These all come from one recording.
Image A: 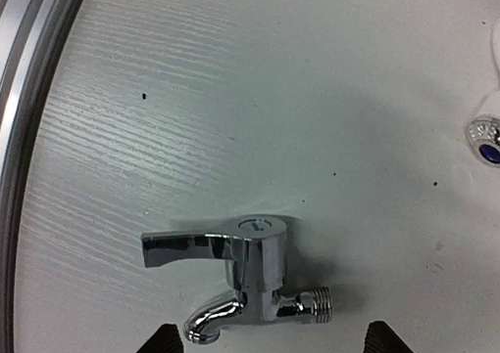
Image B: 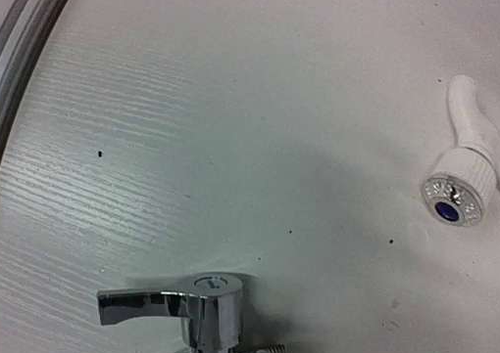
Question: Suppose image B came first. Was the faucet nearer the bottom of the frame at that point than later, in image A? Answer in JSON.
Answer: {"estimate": "yes"}

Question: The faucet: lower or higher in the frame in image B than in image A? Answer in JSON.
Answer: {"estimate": "lower"}

